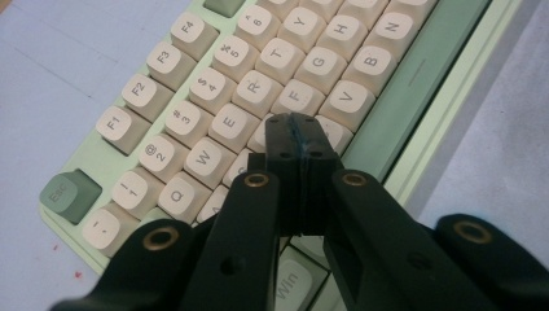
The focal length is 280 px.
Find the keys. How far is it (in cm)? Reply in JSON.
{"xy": [294, 97], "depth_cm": 11.9}
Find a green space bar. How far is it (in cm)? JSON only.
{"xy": [414, 80], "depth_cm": 11.1}
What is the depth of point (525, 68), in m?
0.129
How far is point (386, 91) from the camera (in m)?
0.114
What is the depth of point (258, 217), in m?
0.063
